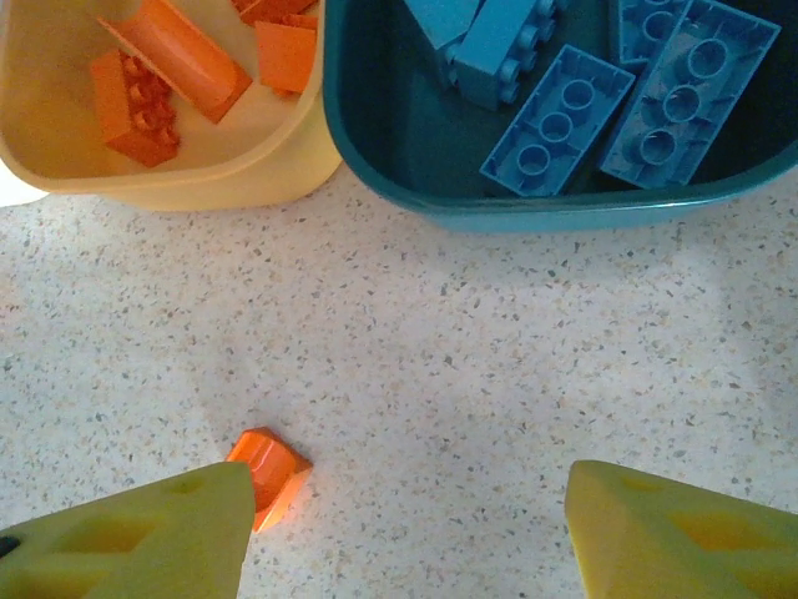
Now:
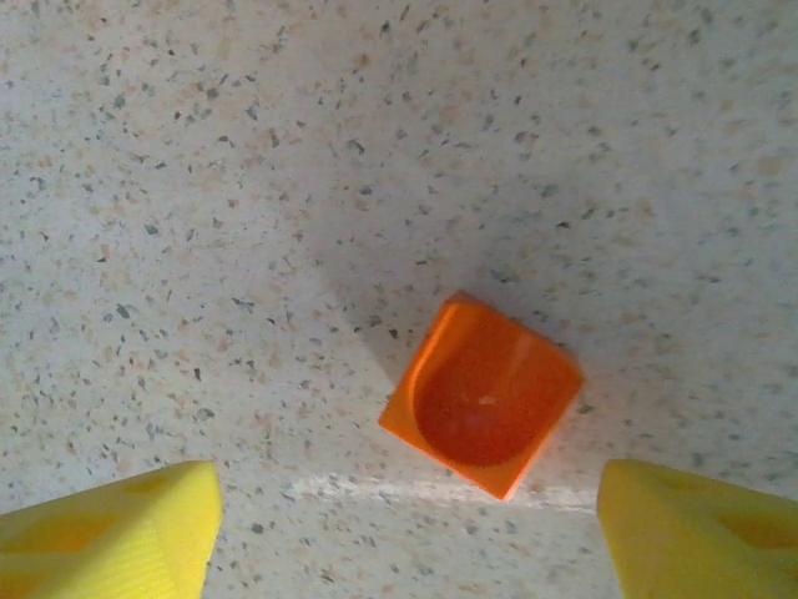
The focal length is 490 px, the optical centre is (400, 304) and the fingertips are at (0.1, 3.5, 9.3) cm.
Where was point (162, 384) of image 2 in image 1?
[110, 461]
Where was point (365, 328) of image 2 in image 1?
[219, 440]
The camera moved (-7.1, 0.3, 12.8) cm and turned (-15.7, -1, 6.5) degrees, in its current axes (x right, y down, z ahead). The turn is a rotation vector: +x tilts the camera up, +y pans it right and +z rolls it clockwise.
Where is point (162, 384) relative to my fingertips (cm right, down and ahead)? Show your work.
In image 1: (110, 461)
Lens distortion: small, but the shift is too small to rely on once the turn is undone
Depth by eye ≈ 14.2 cm
Right of the camera = (x - centre x) * depth / focal length = (162 - 400) * 14.2 / 490 = -6.9 cm
Down from the camera = (y - centre y) * depth / focal length = (384 - 304) * 14.2 / 490 = 2.3 cm
Offset = (right, down, depth) - fingertips = (-6.9, 2.3, 14.2) - (0.1, 3.5, 9.3) = (-7.0, -1.2, 4.9) cm
Between the fingers? no
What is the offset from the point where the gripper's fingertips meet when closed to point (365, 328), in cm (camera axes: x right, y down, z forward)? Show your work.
In image 1: (219, 440)
Lens distortion: small
With the camera's turn undone = (219, 440) rotated by (15.7, 1, -6.5) degrees = (244, 320)
Parallax in x = 244 - 365 = -121 px
Pixels from centre = 244 - 400 = -156 px
Depth = (focal length * move right - pixels from centre * move ahead) / parallax = (490 * (-7.1) - (-156) * 12.8) / (-121) = (-3479 - (-1996.8)) / (-121) = -1482.2 / (-121) = 12.2 cm
Right of the camera = (x - centre x) * depth / focal length = (365 - 400) * 12.2 / 490 = -0.9 cm
Down from the camera = (y - centre y) * depth / focal length = (328 - 304) * 12.2 / 490 = 0.6 cm
Offset = (right, down, depth) - fingertips = (-0.9, 0.6, 12.2) - (0.1, 3.5, 9.3) = (-1.0, -2.9, 2.9) cm
Between the fingers? no
